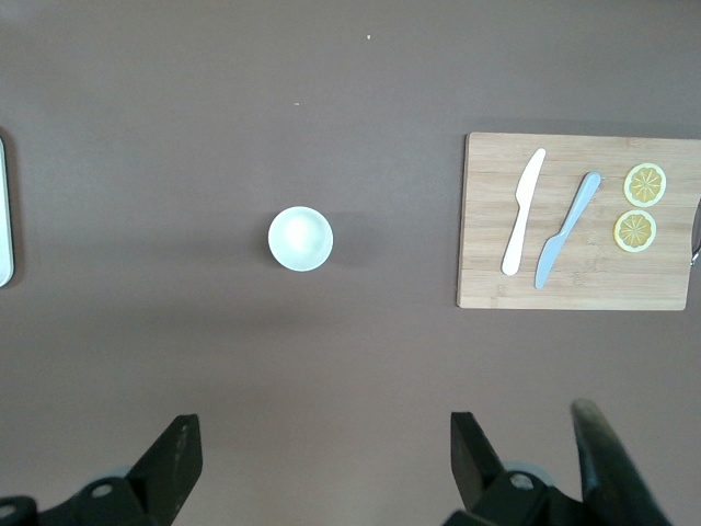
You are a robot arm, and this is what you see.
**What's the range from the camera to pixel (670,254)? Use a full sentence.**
The estimated depth of pixel (670,254) from the camera is 23.0 inches.

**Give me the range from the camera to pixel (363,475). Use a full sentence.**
Pixel (363,475) sits 24.7 inches from the camera.

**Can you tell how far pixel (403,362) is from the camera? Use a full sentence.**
Pixel (403,362) is at a depth of 23.9 inches.

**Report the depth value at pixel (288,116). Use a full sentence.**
Pixel (288,116) lies at roughly 21.9 inches from the camera.

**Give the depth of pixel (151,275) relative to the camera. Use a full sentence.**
Seen from the camera, pixel (151,275) lies at a depth of 22.8 inches.

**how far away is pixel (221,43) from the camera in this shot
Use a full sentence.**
From the look of it, pixel (221,43) is 21.4 inches from the camera.

